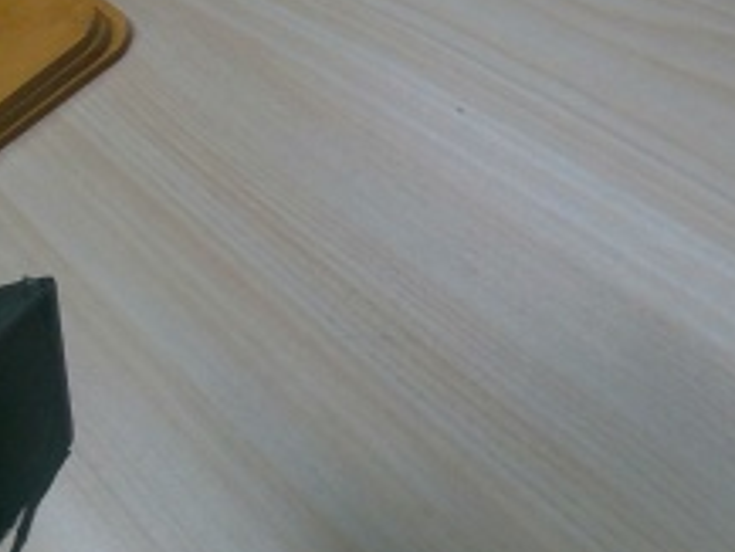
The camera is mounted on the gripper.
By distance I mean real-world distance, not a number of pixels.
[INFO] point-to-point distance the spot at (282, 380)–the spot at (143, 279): 4.7 centimeters
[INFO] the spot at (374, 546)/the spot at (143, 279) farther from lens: The spot at (143, 279)
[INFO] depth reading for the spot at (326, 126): 20.0 centimeters
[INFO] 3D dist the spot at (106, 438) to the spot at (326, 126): 9.7 centimeters
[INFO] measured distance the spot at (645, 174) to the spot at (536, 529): 8.9 centimeters
